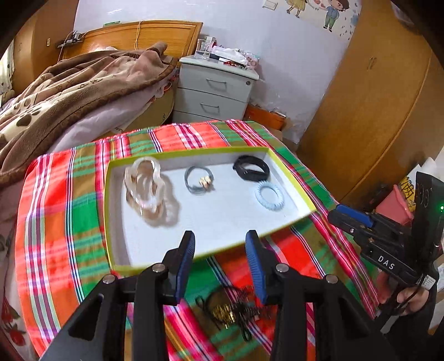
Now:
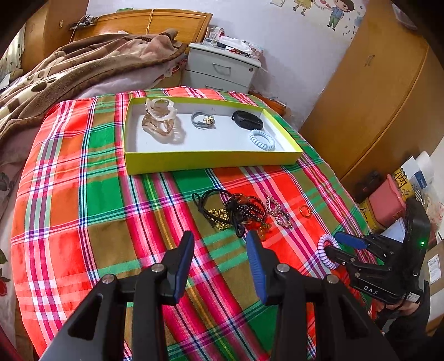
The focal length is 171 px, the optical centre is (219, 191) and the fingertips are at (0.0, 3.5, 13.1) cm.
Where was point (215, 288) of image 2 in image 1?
out of view
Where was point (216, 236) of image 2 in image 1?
[223, 333]
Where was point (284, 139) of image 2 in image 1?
[293, 189]
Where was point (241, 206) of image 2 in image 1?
[247, 308]
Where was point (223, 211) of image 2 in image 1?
[229, 309]
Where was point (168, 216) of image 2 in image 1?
[173, 322]
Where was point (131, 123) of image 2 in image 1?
[113, 197]
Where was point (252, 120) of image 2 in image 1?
[257, 169]
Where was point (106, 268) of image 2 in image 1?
out of view
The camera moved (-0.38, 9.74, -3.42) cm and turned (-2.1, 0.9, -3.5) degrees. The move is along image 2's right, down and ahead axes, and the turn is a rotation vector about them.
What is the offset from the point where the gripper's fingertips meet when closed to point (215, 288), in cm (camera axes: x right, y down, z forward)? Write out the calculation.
Match in image 1: out of view, so can't triangulate
Estimated depth ≈ 13.8 cm
Right of the camera ≈ -0.4 cm
Down from the camera ≈ 8.9 cm
Offset = (right, down, depth) - fingertips = (-0.4, 8.9, 13.8) - (0.0, 3.5, 13.1) = (-0.4, 5.4, 0.7) cm
Is that point where the fingertips would close? no
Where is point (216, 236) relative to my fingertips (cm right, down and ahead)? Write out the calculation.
Match in image 1: (223, 333)
Lens distortion: too large to triangulate
Estimated depth ≈ 17.1 cm
Right of the camera ≈ -0.3 cm
Down from the camera ≈ 4.7 cm
Offset = (right, down, depth) - fingertips = (-0.3, 4.7, 17.1) - (0.0, 3.5, 13.1) = (-0.3, 1.2, 4.0) cm
Is that point where the fingertips would close? no
